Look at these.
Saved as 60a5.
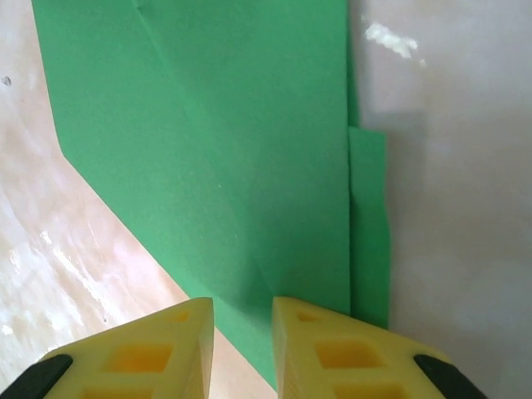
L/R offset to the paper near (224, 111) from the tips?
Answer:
Left by 5 mm.
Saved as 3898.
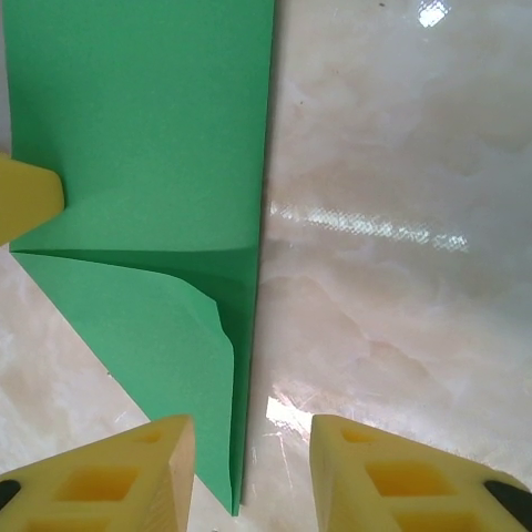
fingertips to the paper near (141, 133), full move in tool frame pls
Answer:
Left by 41 mm, up by 48 mm, forward by 99 mm.
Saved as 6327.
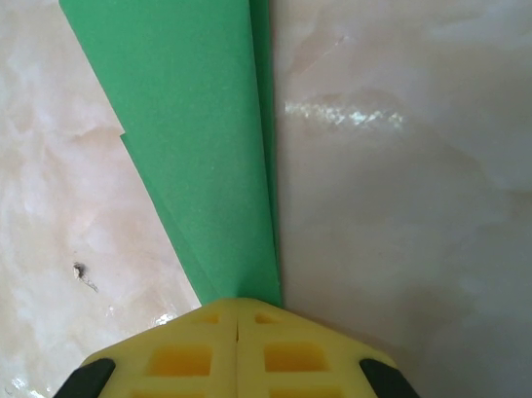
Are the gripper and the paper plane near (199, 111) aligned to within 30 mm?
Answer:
No.
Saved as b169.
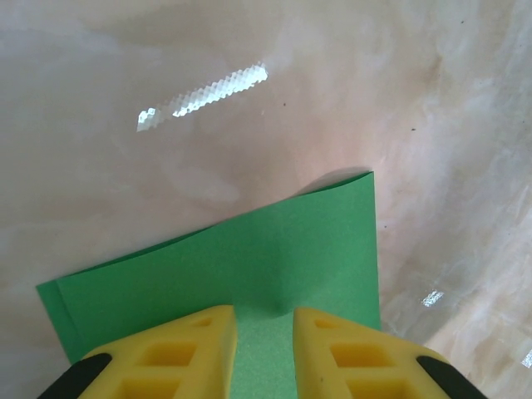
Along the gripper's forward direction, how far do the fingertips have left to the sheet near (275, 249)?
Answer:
10 mm.
